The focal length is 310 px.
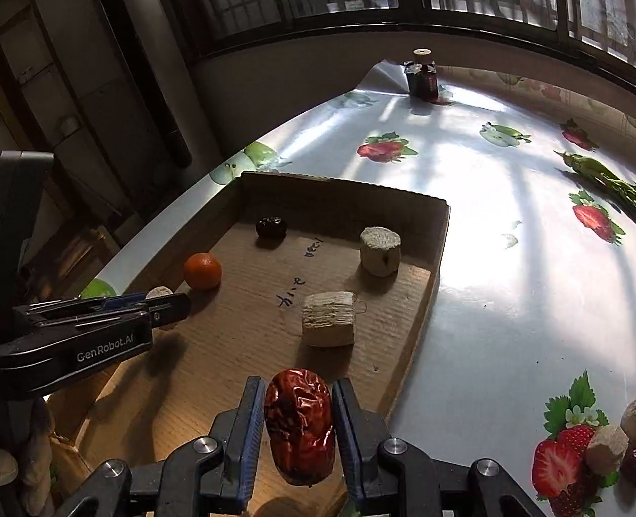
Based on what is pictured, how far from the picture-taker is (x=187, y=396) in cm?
17.7

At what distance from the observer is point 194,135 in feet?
5.544

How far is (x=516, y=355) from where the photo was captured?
0.532ft

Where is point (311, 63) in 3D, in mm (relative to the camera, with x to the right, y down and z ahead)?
(-13, -922, 1261)

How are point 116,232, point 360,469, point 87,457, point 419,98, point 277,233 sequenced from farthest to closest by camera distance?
point 116,232
point 419,98
point 277,233
point 87,457
point 360,469

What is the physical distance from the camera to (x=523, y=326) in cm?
17.5

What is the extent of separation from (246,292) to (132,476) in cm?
18.0

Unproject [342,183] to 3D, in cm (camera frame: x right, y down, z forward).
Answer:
(2.1, -6.4, 25.8)

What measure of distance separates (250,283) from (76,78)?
189.8 centimetres

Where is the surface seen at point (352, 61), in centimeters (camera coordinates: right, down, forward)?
(16.2, -86.5, 115.7)

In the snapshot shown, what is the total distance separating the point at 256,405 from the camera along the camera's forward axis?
0.307 ft

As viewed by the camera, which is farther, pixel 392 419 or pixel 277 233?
pixel 277 233

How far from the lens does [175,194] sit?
77.73 inches

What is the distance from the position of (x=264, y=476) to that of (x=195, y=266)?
16.0 centimetres

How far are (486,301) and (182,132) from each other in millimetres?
1846

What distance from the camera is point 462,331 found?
0.597 ft

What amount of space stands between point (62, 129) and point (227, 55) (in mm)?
1024

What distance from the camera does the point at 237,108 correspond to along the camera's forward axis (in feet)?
5.520

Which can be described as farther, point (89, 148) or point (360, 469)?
point (89, 148)

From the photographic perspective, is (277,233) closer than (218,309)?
No

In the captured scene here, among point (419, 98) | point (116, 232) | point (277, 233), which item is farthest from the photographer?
point (116, 232)

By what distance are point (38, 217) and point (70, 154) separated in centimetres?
41.7

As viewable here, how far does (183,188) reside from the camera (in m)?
1.934
